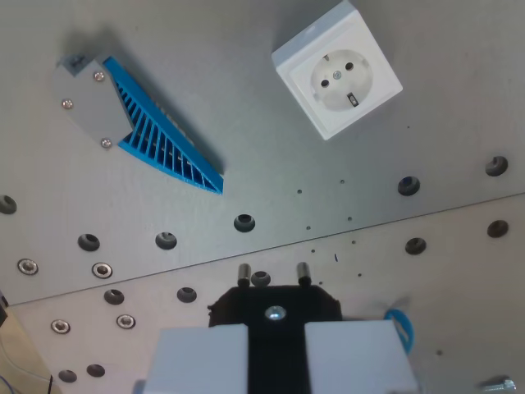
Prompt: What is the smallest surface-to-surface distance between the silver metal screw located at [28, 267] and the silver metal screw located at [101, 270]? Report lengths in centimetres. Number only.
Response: 4.6

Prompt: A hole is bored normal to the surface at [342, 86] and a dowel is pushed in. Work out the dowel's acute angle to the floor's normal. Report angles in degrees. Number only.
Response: 5

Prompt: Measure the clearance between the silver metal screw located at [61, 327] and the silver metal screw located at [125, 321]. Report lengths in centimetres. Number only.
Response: 4.5

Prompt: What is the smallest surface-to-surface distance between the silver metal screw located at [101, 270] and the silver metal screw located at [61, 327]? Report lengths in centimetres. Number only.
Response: 6.4

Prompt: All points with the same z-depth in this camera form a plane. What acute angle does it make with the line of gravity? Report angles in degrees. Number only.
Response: 63

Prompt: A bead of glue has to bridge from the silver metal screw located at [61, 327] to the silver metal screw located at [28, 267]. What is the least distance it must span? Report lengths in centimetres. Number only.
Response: 5.3

